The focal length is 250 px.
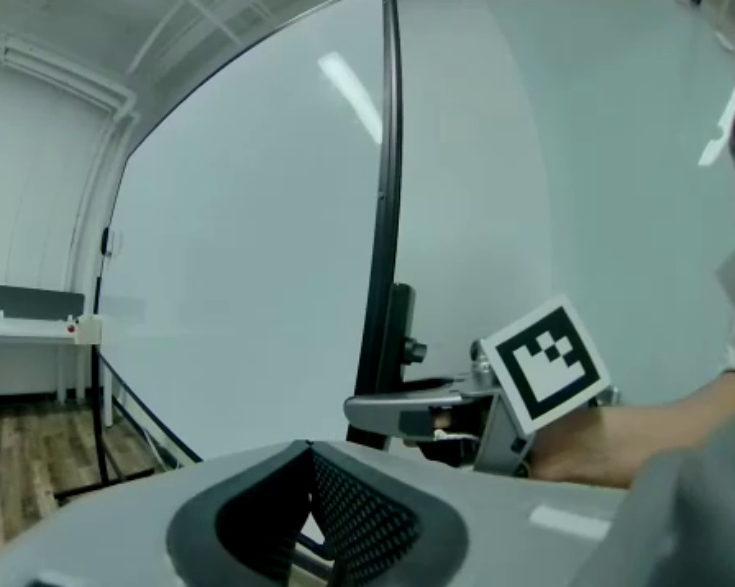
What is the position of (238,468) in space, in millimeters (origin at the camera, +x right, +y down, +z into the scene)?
(-42, 61, 65)

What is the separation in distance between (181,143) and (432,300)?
0.886 m

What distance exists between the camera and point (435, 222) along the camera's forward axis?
75.5cm

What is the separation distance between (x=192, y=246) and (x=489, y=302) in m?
0.755

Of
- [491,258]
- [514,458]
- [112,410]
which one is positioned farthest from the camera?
[112,410]

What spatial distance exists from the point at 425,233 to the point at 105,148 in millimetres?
2977

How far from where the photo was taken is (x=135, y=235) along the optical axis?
23.31 inches

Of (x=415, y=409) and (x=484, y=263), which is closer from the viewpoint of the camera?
(x=415, y=409)

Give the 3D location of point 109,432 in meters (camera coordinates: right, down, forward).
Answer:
(-1.806, 0.974, 0.988)

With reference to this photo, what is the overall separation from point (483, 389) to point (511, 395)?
0.020m

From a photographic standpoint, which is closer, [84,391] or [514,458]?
[514,458]

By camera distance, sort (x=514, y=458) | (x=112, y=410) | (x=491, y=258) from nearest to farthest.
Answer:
(x=514, y=458), (x=491, y=258), (x=112, y=410)

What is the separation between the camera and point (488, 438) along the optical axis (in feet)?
0.474

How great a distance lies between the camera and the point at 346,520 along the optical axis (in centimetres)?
6.5

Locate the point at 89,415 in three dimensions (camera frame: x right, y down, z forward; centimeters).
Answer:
(-213.6, 92.7, 102.3)

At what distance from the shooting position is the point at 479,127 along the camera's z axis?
0.762 m

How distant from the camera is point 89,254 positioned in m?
1.328

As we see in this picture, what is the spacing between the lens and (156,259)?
50.8cm

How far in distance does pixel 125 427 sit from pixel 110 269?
144.2cm

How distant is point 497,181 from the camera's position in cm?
72.2

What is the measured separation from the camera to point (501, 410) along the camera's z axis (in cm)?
14.5

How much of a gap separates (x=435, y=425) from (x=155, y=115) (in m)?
3.584
